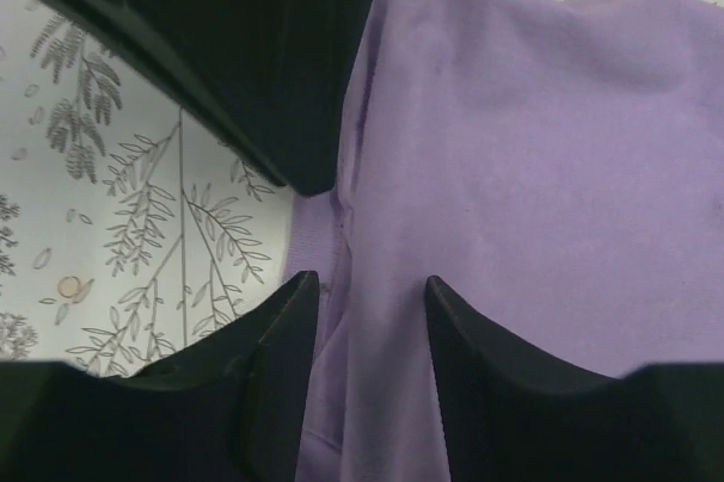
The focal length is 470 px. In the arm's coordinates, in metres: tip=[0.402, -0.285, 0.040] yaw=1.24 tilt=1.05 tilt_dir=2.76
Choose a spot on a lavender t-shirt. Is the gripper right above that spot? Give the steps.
Lavender t-shirt: pixel (556, 156)
Spot straight below the gripper: (367, 284)
Offset right in the picture ≈ 0.066 m
Offset up in the picture ≈ 0.045 m
Picture right, in the arm's axes = (cos(yaw), sin(yaw)) = (cos(1.24), sin(1.24)) = (0.325, 0.946)
Picture up, in the arm's axes = (-sin(yaw), cos(yaw)) = (-0.946, 0.325)
Move = offset right · picture right + offset up · picture up = 0.066 · (0.325, 0.946) + 0.045 · (-0.946, 0.325) = (-0.021, 0.077) m
Target = tip + move = (0.402, -0.285) + (-0.021, 0.077) = (0.381, -0.208) m
Distance to move = √((-0.021)² + 0.077²) = 0.080 m
Lined up (within 0.02 m)? 0.080 ≥ 0.02, so no
